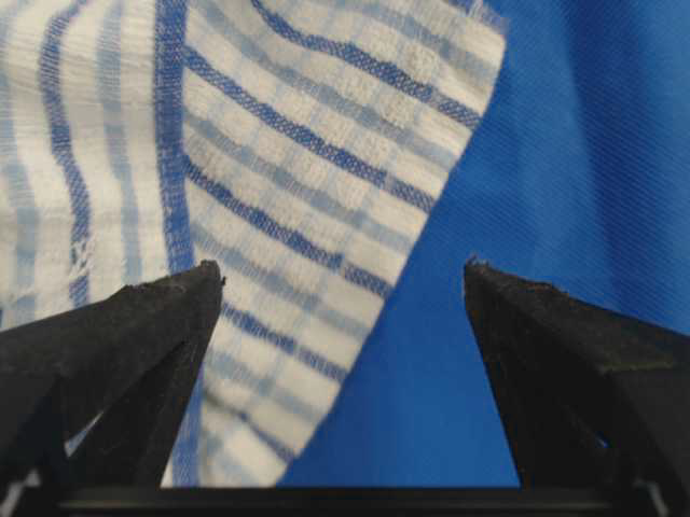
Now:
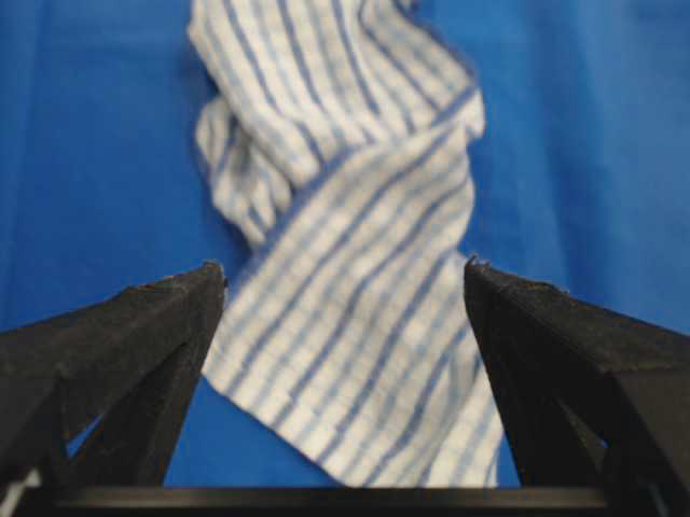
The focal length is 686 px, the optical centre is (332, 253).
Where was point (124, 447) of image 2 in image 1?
on the gripper
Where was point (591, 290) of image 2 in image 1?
[643, 187]
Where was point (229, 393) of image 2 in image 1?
hidden
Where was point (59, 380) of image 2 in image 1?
on the gripper
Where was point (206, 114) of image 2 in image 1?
out of view
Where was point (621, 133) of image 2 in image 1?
out of view
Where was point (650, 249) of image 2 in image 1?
out of view
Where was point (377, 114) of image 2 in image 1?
out of view
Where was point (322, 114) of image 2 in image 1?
out of view
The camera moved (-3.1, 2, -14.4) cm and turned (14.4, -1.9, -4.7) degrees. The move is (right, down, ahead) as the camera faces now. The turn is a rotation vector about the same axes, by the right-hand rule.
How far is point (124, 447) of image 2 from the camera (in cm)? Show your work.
Match in image 1: it moves with the camera, so can't triangulate
Estimated depth ≈ 12.7 cm
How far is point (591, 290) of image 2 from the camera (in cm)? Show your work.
Match in image 1: (643, 187)
Lens distortion: small
Without the rotation = (643, 187) rotated by (-14.4, 1.9, 4.7) degrees = (672, 388)
Parallax in y = 388 − 290 = 98 px
Pixels from centre = 388 − 253 = 135 px
Depth = (focal length × move down − pixels from centre × move ahead) / parallax = (686 × 2 − 135 × (-14.4)) / 98 = (1372 − (-1944)) / 98 = 3316 / 98 = 33.8 cm
